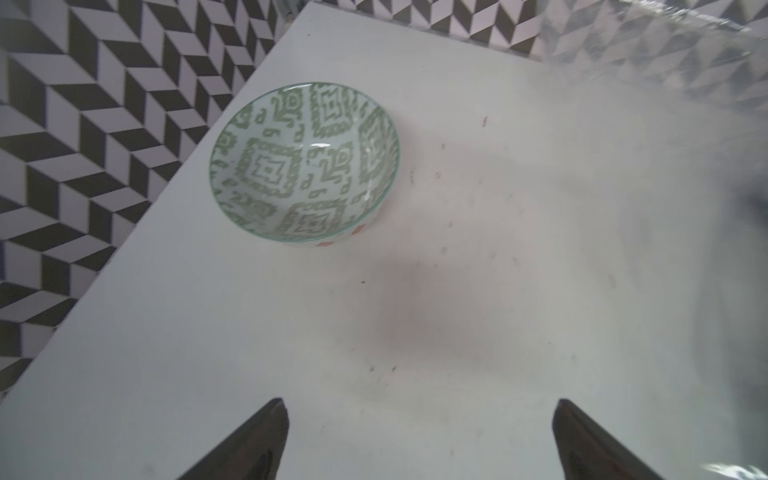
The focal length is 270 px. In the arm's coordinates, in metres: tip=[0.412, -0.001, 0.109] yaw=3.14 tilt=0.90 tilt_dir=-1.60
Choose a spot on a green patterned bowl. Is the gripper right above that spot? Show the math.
Green patterned bowl: at (305, 159)
Where the gripper would land: (391, 391)
Error right in the picture ≈ -0.081 m
Error up in the picture ≈ 0.182 m
Picture right, in the arm's axes = (cos(yaw), sin(yaw)) = (cos(3.14), sin(3.14)) = (-1.000, 0.002)
Picture up, in the arm's axes = (-sin(yaw), cos(yaw)) = (-0.002, -1.000)
Move = error right * picture right + error up * picture up = -0.081 * (-1.000, 0.002) + 0.182 * (-0.002, -1.000) = (0.081, -0.182) m
Target = tip + move = (0.412, -0.001) + (0.081, -0.182) = (0.493, -0.183) m
Length of the move = sqrt(0.081^2 + (-0.182)^2) = 0.199 m
Lined up (within 0.02 m)? 0.199 >= 0.02, so no
